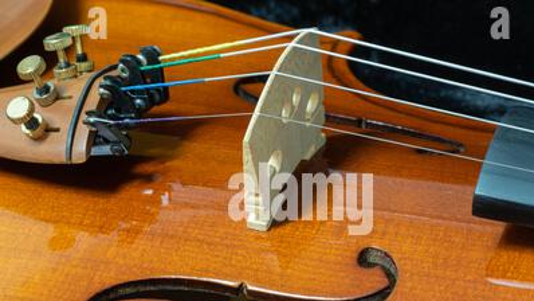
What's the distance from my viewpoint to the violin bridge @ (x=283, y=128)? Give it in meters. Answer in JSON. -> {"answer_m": 0.248}
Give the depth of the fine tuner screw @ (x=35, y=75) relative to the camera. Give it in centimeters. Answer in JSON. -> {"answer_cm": 25.3}
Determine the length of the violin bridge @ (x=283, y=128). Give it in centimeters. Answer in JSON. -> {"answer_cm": 4.0}
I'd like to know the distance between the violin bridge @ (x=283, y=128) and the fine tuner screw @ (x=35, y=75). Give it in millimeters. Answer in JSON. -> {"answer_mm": 52}
